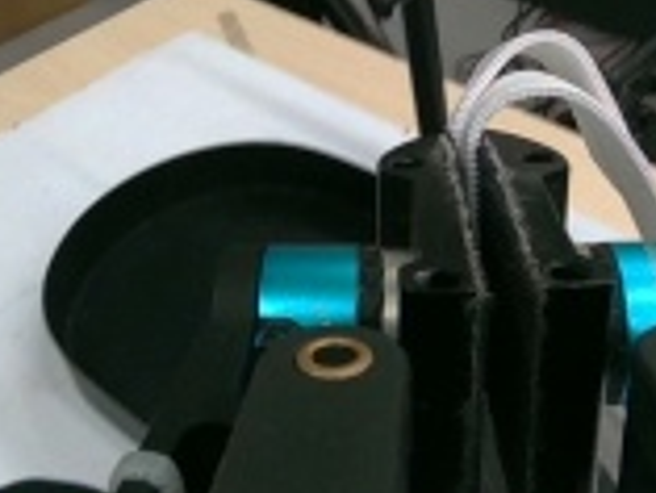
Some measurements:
Operator: Is the camera closer to the point at (637, 386) than to the point at (520, 14)? Yes or no?
Robot: yes
Operator: What's the distance to the point at (570, 357) from the camera position?
Robot: 8.1 centimetres
Operator: Out of the point at (461, 307) and the point at (298, 39), which one is the farther away?
Robot: the point at (298, 39)
Operator: In terms of distance to the camera, which is greater: the point at (110, 236) or the point at (328, 94)?
Robot: the point at (328, 94)
Operator: Say how far the point at (110, 236) is from the point at (520, 14).
Robot: 153.7 centimetres
